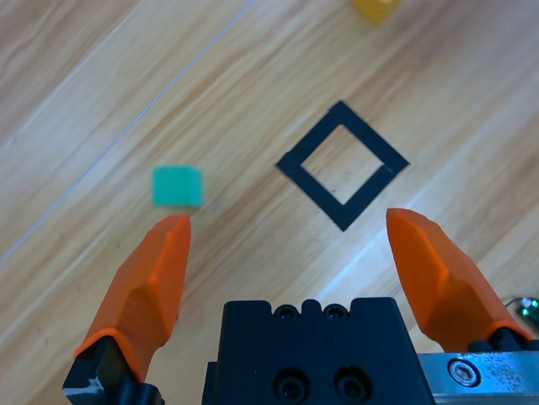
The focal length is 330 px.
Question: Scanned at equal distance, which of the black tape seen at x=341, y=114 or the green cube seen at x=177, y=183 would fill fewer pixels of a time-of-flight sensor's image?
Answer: the green cube

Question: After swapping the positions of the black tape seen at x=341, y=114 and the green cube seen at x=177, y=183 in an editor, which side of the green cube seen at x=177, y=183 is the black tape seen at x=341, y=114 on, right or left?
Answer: left

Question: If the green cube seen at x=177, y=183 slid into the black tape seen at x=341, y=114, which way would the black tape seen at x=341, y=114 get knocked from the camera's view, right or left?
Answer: right

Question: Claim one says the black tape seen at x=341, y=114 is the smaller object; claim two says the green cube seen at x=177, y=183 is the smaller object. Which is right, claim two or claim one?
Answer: claim two

